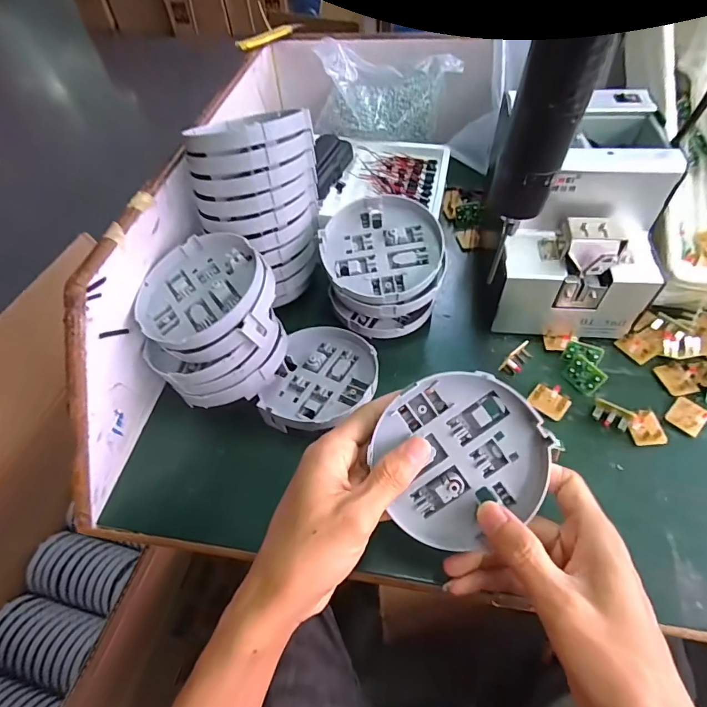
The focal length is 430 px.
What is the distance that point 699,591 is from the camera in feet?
0.936

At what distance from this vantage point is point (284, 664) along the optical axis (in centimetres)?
45.5

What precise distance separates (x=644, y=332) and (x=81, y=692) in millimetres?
714

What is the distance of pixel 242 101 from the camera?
1.647 ft

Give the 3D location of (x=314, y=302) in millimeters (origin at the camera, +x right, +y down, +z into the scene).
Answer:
(-41, -53, 457)

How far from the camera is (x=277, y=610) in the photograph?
8.65 inches

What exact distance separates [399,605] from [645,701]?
0.520m

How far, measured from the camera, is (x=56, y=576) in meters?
0.726

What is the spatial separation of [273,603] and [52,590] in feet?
2.383

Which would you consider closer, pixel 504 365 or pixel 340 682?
pixel 504 365

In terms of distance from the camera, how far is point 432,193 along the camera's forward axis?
491 millimetres

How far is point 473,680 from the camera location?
2.926 ft

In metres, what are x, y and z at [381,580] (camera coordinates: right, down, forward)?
(0.020, 0.160, 0.307)

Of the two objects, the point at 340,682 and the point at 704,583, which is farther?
the point at 340,682

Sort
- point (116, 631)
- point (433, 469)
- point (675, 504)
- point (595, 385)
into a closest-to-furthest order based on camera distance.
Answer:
point (433, 469)
point (675, 504)
point (595, 385)
point (116, 631)

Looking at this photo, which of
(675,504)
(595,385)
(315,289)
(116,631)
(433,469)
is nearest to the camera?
(433,469)

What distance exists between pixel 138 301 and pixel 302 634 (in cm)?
40.0

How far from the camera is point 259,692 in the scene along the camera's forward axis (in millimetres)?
241

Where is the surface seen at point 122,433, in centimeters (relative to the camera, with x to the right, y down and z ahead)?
(-18.7, 6.4, 35.1)

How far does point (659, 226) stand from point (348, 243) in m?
0.267

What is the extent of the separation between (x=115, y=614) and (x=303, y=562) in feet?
1.513

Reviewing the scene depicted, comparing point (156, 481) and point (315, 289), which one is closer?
point (156, 481)

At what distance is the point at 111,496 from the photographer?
1.131 feet
